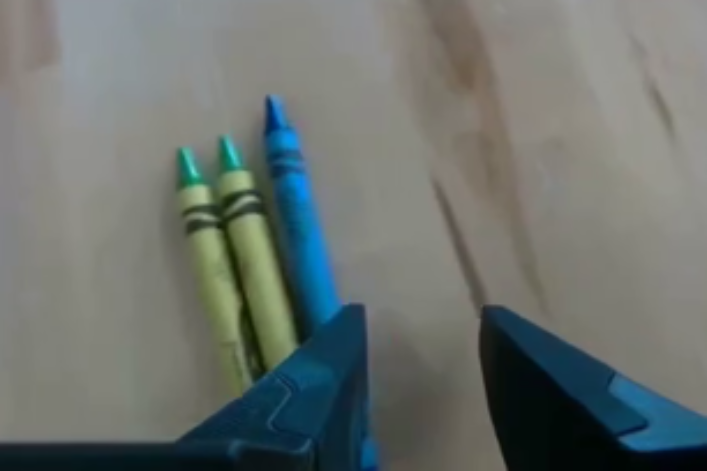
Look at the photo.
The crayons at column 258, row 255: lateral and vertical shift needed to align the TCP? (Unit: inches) left: 1.6; up: 0.4
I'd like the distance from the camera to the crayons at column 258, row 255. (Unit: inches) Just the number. 4.9
